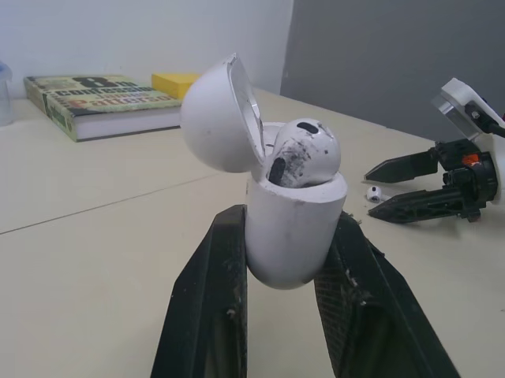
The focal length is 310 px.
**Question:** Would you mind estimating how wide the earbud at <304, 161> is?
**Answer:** It's about 0.6 in across.

